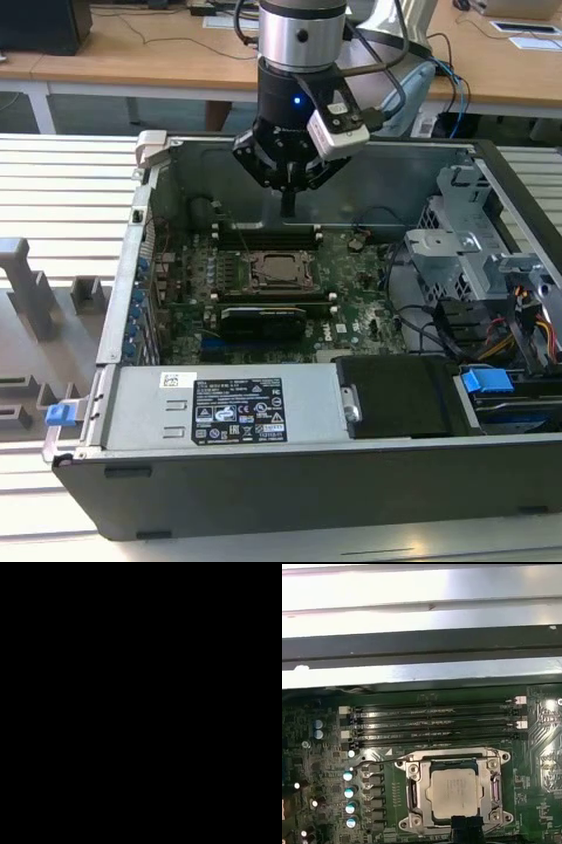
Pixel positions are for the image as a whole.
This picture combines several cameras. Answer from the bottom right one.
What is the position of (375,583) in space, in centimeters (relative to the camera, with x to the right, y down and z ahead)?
(-4.4, -11.5, 28.8)

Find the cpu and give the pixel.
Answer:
(453, 791)

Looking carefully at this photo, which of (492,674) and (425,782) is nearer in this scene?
(492,674)

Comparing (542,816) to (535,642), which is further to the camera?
(542,816)

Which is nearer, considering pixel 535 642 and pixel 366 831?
pixel 535 642

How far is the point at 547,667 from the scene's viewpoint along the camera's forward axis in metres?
0.106

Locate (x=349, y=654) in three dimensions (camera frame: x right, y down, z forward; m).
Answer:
(-0.027, -0.018, 0.110)

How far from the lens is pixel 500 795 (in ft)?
0.807

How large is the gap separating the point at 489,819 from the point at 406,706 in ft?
0.407

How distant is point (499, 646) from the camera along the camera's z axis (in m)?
0.106

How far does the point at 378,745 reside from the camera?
0.259 meters

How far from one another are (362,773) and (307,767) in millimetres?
49

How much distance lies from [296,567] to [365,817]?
0.799 ft

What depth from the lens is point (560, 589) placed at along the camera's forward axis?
0.274m

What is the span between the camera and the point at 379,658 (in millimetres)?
110

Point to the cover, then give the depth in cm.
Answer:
[412,792], 25.2 cm

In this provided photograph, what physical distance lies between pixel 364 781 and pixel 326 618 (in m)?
0.161

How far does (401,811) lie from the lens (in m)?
0.256

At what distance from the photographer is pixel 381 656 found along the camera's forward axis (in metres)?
0.110
